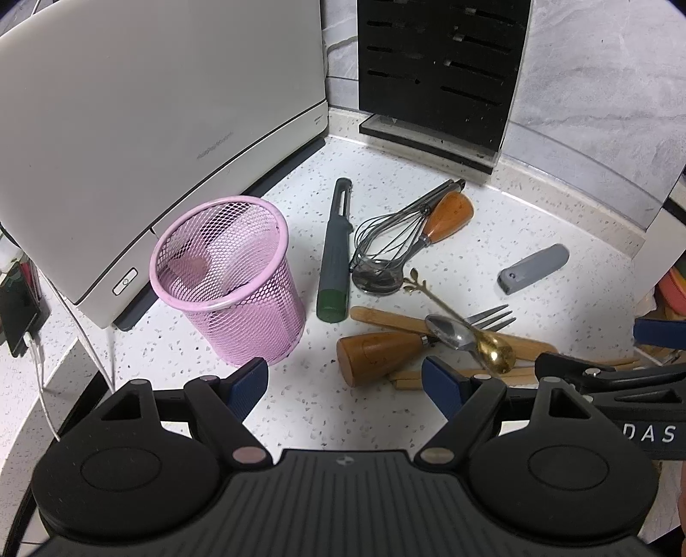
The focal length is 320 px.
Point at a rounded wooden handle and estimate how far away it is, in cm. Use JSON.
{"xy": [368, 356], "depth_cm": 20.8}
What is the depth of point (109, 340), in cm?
25.0
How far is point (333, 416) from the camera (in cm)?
21.3
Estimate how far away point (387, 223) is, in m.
0.311
